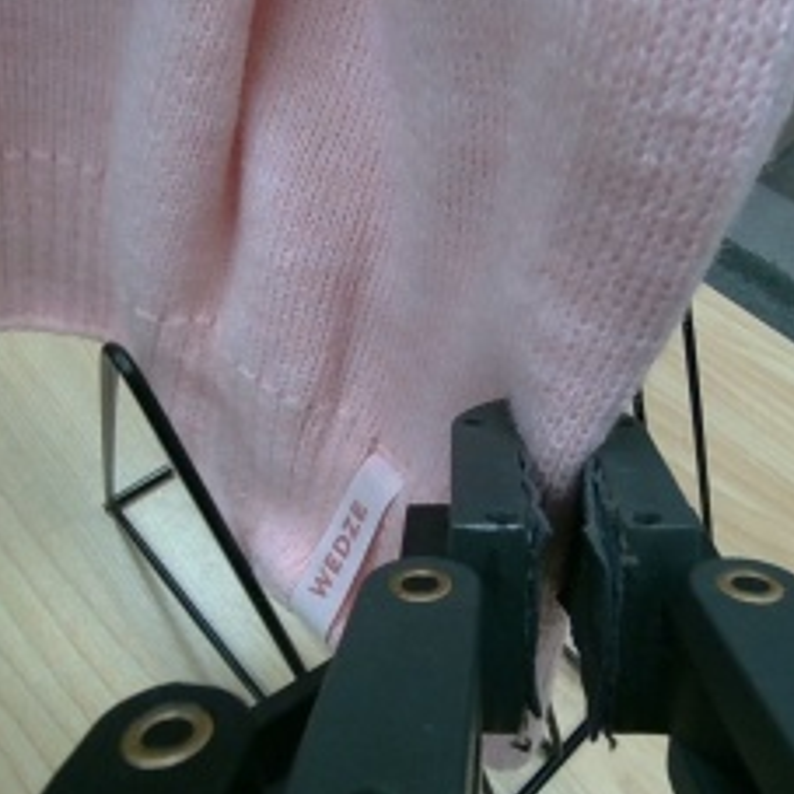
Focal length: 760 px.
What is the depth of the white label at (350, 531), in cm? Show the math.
True size ≈ 4.2 cm
Opposite edges: (306, 622), (384, 461)
Apparent size = √((384 − 306)² + (622 − 461)²) = 179 px
Distance = focal length × true size / apparent size = 760 × 4.2 / 179 = 17.8 cm
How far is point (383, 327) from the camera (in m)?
0.15
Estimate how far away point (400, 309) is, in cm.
14.4
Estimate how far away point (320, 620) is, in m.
0.17
